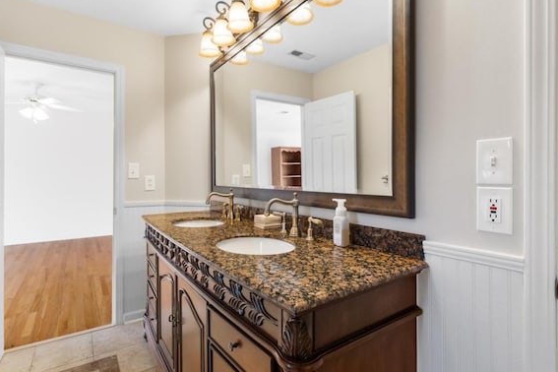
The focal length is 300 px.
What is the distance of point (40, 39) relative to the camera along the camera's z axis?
6.90ft

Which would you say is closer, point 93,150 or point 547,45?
point 547,45

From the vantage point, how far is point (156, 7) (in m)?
2.14

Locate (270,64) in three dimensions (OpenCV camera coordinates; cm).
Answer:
(-5, -69, 174)

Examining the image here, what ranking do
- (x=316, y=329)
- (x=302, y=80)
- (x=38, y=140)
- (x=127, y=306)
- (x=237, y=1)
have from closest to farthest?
(x=316, y=329)
(x=302, y=80)
(x=237, y=1)
(x=127, y=306)
(x=38, y=140)

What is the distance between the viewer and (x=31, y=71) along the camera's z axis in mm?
3436

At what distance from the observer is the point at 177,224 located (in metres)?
1.89

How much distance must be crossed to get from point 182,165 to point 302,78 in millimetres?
1444

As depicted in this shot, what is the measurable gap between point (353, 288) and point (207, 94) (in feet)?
7.11

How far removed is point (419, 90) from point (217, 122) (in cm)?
171

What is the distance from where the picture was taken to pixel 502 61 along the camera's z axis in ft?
2.62

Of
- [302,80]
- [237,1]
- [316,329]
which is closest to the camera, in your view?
[316,329]

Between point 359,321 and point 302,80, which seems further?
point 302,80

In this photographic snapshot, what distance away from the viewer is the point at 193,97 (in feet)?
8.21

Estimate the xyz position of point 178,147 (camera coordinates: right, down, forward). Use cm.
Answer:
(-84, -32, 253)

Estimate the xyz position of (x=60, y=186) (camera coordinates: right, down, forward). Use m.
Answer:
(-3.80, 0.01, 5.26)

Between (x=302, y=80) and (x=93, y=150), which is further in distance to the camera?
(x=93, y=150)

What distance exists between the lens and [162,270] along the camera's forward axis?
157 centimetres

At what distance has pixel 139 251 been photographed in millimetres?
2486

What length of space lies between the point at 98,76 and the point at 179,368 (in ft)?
11.5

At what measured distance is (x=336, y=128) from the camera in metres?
1.30

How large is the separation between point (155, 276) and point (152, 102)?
1.46 m

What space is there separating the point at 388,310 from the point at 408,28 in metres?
0.88
